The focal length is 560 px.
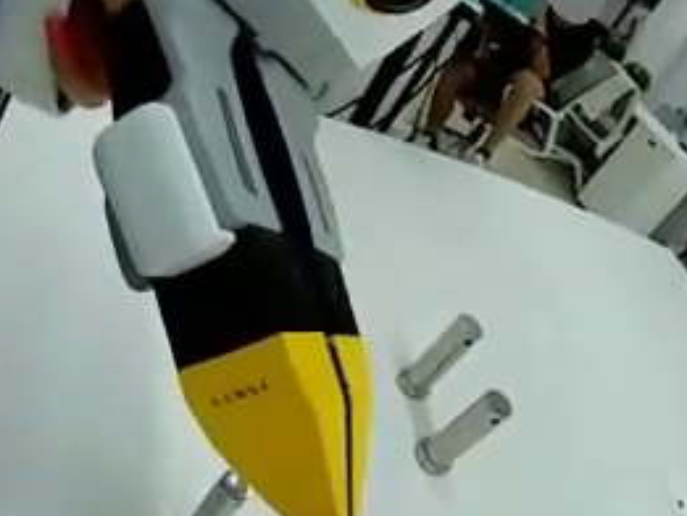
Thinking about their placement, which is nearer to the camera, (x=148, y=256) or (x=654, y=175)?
(x=148, y=256)

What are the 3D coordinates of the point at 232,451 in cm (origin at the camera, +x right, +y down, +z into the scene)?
(-2.1, 3.7, 10.2)

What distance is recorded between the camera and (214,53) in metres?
0.114

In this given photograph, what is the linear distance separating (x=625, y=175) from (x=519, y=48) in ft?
4.959

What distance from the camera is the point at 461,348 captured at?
1.084 feet

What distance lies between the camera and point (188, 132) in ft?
0.322

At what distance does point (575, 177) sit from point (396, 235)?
3.593 meters

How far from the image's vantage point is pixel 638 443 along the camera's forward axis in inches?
17.94

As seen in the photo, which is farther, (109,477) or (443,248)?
(443,248)

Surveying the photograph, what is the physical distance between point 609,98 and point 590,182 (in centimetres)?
58.3

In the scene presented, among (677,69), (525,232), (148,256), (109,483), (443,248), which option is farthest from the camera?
(677,69)

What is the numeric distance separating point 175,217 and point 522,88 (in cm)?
227.5

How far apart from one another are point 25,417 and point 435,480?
23.3 cm

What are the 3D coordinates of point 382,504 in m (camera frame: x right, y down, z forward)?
(0.023, 0.134, 0.284)

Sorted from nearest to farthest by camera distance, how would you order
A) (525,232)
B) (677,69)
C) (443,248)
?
1. (443,248)
2. (525,232)
3. (677,69)

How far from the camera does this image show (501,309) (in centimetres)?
49.4

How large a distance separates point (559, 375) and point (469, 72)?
2.025 metres

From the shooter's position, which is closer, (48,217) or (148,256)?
(148,256)

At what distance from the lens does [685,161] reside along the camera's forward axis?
2.953m

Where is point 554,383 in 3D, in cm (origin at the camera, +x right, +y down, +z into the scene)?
(18.5, 10.6, 45.3)

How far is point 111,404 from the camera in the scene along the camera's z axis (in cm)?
25.0

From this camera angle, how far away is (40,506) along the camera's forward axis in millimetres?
195

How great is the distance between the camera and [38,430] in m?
0.220
